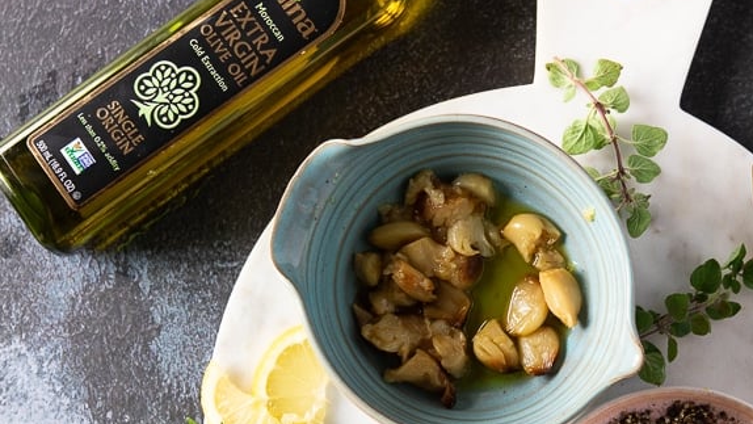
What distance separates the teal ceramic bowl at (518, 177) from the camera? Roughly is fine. 68 centimeters.
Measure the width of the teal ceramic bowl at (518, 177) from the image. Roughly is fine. 17 centimeters.
